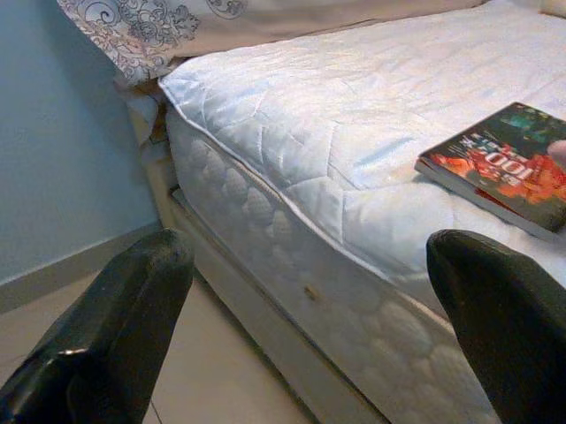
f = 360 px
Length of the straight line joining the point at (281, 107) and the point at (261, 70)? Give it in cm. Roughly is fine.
About 18 centimeters.
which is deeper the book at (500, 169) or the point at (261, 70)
The point at (261, 70).
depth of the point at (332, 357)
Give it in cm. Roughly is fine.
About 47 centimeters.
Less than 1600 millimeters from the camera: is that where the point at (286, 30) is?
Yes.
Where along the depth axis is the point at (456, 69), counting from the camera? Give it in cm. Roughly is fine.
About 64 centimeters.
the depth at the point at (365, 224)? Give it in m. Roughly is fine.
About 0.36 meters.
